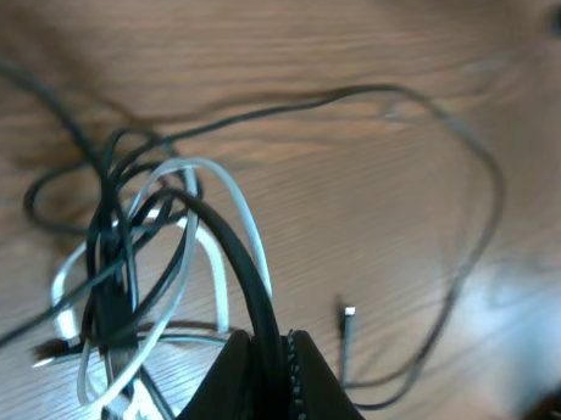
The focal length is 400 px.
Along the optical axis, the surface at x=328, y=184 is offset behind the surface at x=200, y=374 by 0.061 meters.
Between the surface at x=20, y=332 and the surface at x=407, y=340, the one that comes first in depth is the surface at x=20, y=332.
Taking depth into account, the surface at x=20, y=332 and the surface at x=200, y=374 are 0.112 meters apart.
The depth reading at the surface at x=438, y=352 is 0.392 meters.
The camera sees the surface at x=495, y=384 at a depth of 0.444 meters.
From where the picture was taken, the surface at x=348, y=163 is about 0.336 meters away.
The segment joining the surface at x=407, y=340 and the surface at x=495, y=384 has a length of 0.161 meters.
